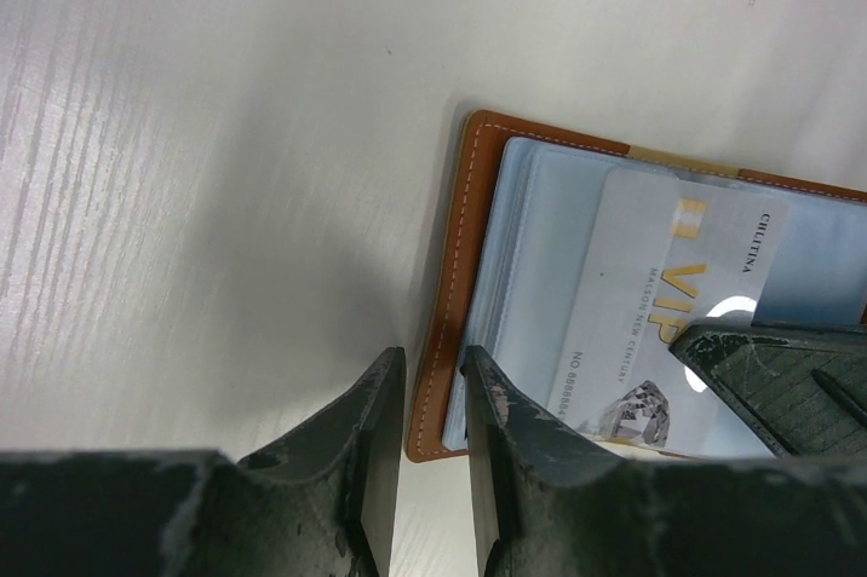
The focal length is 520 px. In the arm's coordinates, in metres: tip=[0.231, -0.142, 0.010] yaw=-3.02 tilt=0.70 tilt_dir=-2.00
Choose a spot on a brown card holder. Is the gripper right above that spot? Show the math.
Brown card holder: pixel (489, 127)
Spot straight below the gripper: (430, 355)
Error right in the picture ≈ 0.017 m
Error up in the picture ≈ 0.062 m
Picture right, in the arm's axes = (cos(yaw), sin(yaw)) = (cos(-3.02), sin(-3.02)) = (-0.993, -0.121)
Picture up, in the arm's axes = (-sin(yaw), cos(yaw)) = (0.121, -0.993)
Move = error right * picture right + error up * picture up = 0.017 * (-0.993, -0.121) + 0.062 * (0.121, -0.993) = (-0.009, -0.064) m
New position = tip + move = (0.231, -0.142) + (-0.009, -0.064) = (0.222, -0.206) m
Distance to move = sqrt((-0.009)^2 + (-0.064)^2) = 0.065 m
Lined up (within 0.02 m)? 0.065 >= 0.02, so no
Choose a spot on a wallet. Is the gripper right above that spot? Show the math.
Wallet: pixel (528, 160)
Spot straight below the gripper: (430, 355)
Error right in the picture ≈ 0.028 m
Error up in the picture ≈ 0.054 m
Picture right, in the arm's axes = (cos(yaw), sin(yaw)) = (cos(-3.02), sin(-3.02)) = (-0.993, -0.121)
Picture up, in the arm's axes = (-sin(yaw), cos(yaw)) = (0.121, -0.993)
Move = error right * picture right + error up * picture up = 0.028 * (-0.993, -0.121) + 0.054 * (0.121, -0.993) = (-0.021, -0.057) m
New position = tip + move = (0.231, -0.142) + (-0.021, -0.057) = (0.210, -0.199) m
Distance to move = sqrt((-0.021)^2 + (-0.057)^2) = 0.061 m
Lined up (within 0.02 m)? 0.061 >= 0.02, so no
